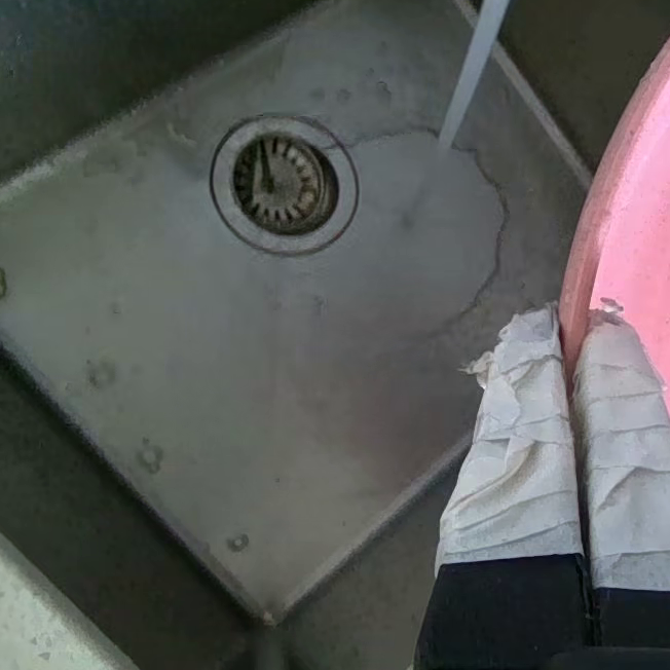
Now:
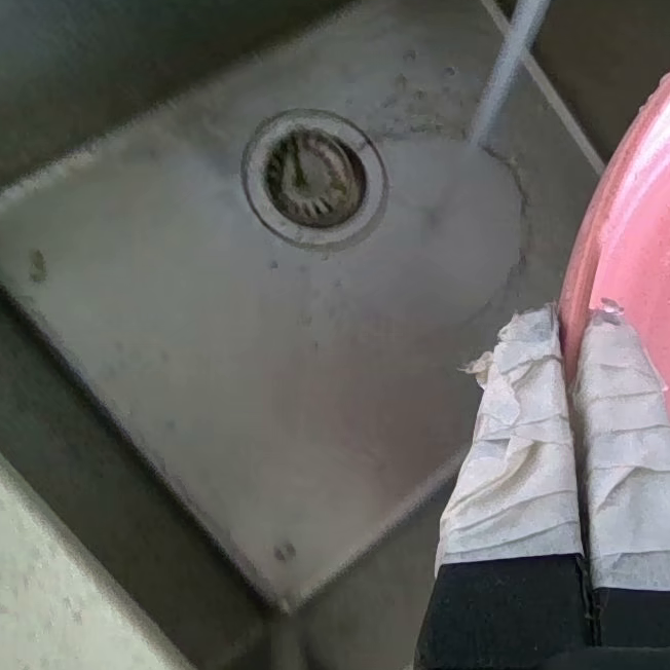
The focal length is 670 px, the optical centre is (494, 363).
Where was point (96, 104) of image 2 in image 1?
[53, 115]
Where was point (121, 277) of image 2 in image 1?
[89, 292]
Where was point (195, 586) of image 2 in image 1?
[173, 608]
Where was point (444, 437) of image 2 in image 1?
[424, 442]
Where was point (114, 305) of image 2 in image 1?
[82, 321]
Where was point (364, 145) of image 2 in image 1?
[334, 148]
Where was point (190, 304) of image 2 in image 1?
[161, 317]
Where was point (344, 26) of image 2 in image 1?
[310, 24]
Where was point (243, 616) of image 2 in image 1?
[224, 633]
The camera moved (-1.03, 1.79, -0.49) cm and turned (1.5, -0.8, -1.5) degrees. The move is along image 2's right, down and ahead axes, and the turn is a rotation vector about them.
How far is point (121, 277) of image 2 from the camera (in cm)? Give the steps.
Same point in image 1: (89, 292)
Lens distortion: small
Without the rotation = (89, 292) rotated by (-1.5, 0.8, 1.5) degrees = (104, 300)
Disparity in y = 300 - 277 = 23 px
Pixels from centre = 300 - 363 = -63 px
Depth = (focal length * move down - pixels from centre * move ahead) / disparity = (670 * 1.79 - (-63) * (-0.49)) / 23 = (1199.3 - 30.87) / 23 = 1168.43 / 23 = 50.8 cm
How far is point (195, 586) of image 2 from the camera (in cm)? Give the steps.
Same point in image 1: (173, 608)
Lens distortion: small
Without the rotation = (173, 608) rotated by (-1.5, 0.8, 1.5) degrees = (175, 618)
Disparity in y = 618 - 586 = 32 px
Pixels from centre = 618 - 363 = 255 px
Depth = (focal length * move down - pixels from centre * move ahead) / disparity = (670 * 1.79 - 255 * (-0.49)) / 32 = (1199.3 - (-124.95)) / 32 = 1324.25 / 32 = 41.4 cm
